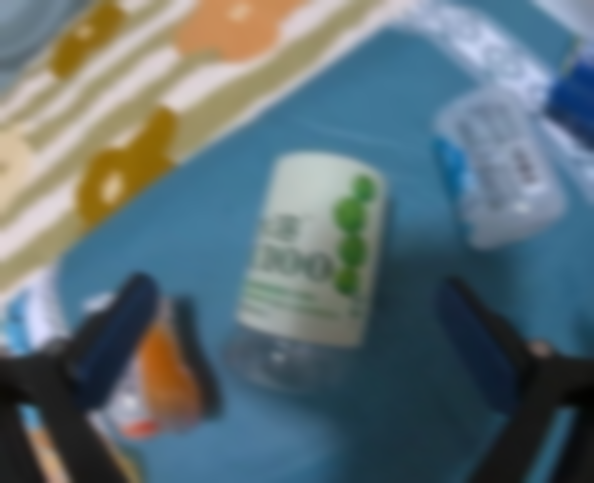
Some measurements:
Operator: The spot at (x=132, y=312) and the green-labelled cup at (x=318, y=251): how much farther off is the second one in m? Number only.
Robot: 0.045
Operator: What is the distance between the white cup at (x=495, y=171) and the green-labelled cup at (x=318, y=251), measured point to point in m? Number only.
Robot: 0.092
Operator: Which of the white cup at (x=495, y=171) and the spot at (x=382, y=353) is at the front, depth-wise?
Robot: white cup at (x=495, y=171)
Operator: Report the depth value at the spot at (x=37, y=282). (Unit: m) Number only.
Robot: 0.260
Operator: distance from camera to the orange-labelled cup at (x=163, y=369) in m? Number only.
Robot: 0.163
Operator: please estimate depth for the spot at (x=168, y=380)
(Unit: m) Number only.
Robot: 0.161
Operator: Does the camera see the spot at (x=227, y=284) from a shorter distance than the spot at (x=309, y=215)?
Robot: no
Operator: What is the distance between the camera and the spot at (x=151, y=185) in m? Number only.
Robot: 0.260
